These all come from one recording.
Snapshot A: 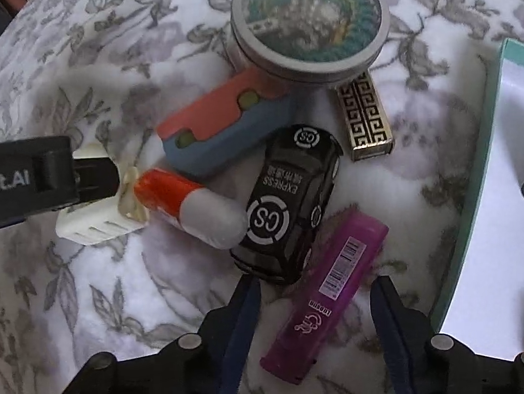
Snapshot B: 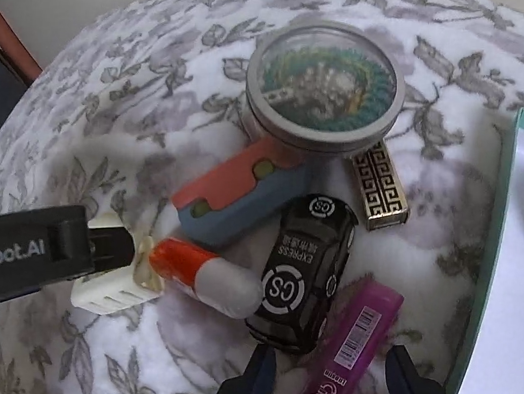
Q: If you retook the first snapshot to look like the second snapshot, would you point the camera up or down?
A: Up.
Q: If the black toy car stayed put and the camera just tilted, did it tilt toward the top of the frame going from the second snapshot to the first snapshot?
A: No.
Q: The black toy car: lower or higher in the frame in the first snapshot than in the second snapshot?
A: Higher.
